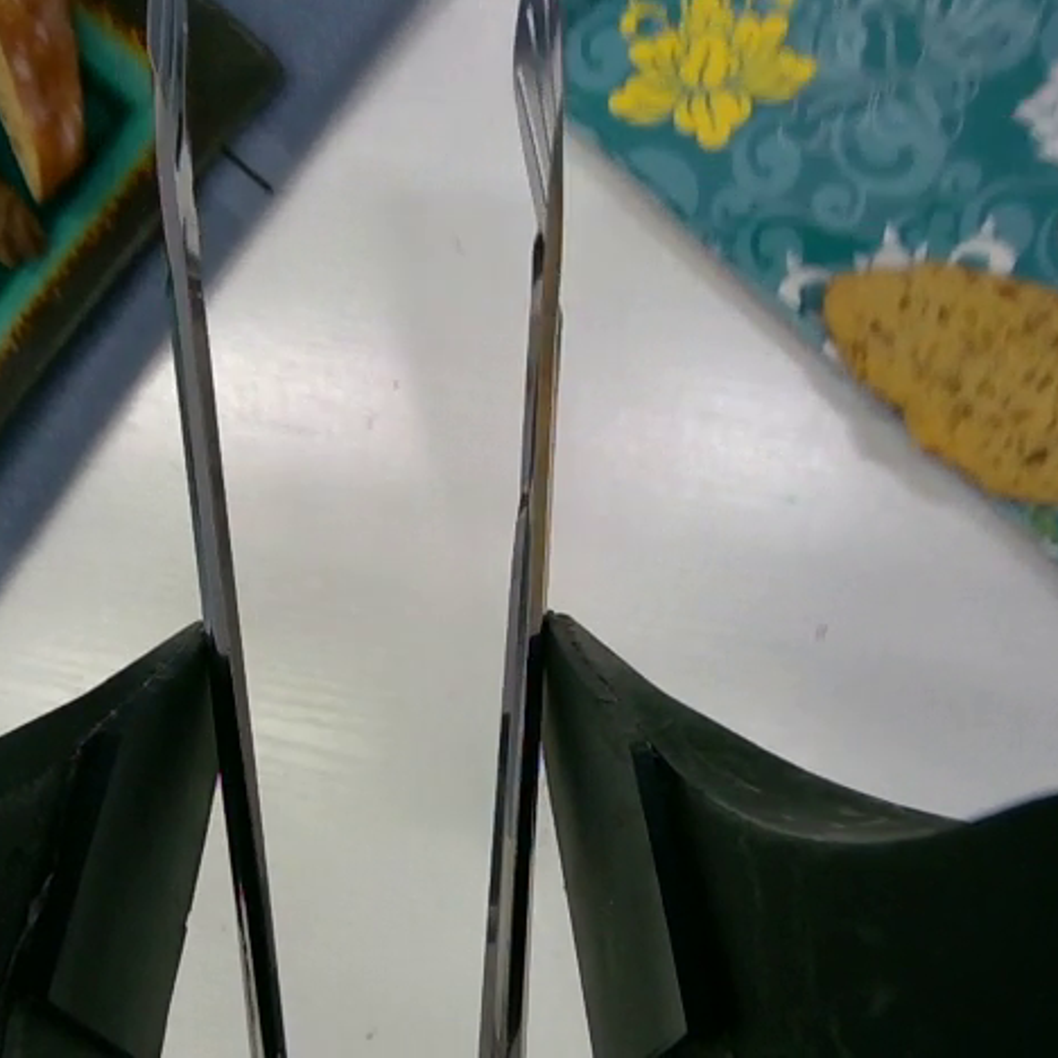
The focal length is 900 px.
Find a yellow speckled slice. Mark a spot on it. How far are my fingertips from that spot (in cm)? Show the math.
Where the fingertips would meet: at (382, 637), depth ≈ 14.9 cm
Yellow speckled slice: at (1004, 374), depth ≈ 25.8 cm
Ahead = object depth - fingertip depth = 25.8 - 14.9 = 10.9 cm
Right of the fingertips ≈ 17.8 cm
Down from the fingertips ≈ -6.2 cm
Distance = √(ahead² + right² + down²) = √(10.9² + 17.8² + (-6.2)²) = 21.8 cm
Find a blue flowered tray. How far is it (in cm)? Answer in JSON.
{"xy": [828, 120], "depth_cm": 28.4}
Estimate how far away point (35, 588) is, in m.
0.327
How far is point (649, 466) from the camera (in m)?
0.299
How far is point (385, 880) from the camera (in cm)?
31.5
